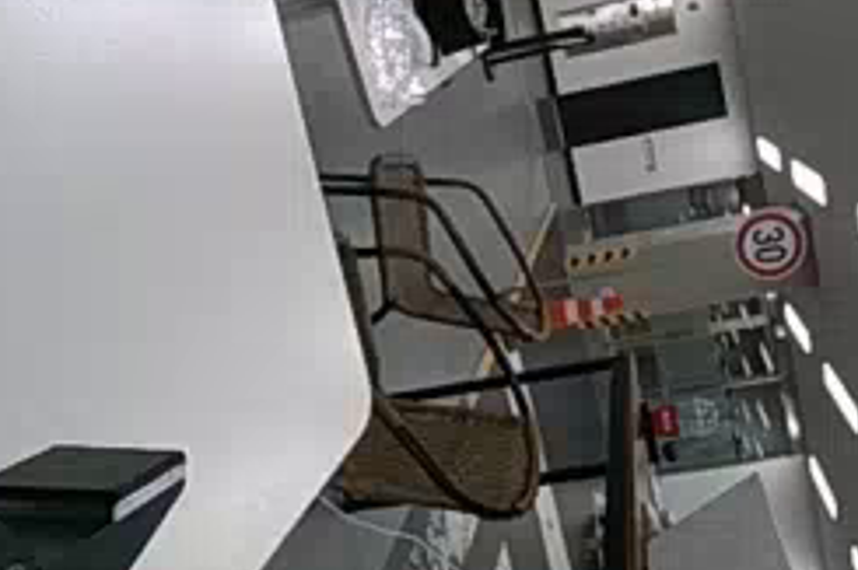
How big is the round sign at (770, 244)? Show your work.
Real span ≈ 44.8 cm
Endpoints: (737, 244), (807, 244)
Apparent span = 807 - 737 = 70 px
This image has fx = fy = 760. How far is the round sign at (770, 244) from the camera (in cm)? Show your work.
Depth = focal length * real span / apparent span = 760 * 44.8 / 70 = 486.4 cm
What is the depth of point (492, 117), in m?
6.850
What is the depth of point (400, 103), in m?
1.270
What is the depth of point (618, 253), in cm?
829.5
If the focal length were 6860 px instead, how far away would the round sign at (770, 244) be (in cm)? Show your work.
Depth = focal length * real span / apparent span = 6860 * 44.8 / 70 = 4390.4 cm
